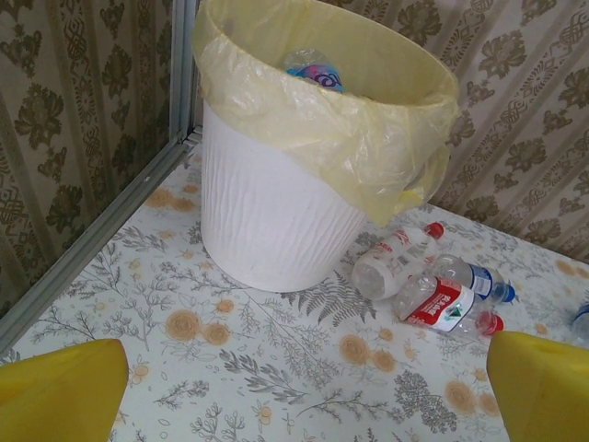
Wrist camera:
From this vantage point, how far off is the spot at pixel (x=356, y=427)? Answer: 39.5 centimetres.
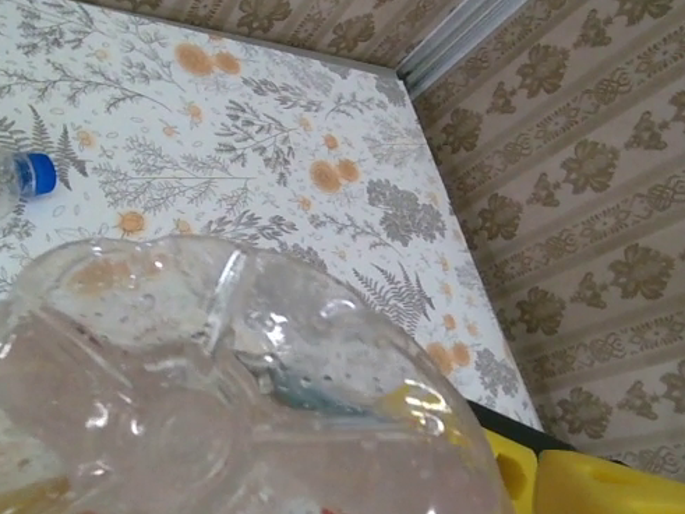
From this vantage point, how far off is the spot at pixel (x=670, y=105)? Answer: 60.7 centimetres.
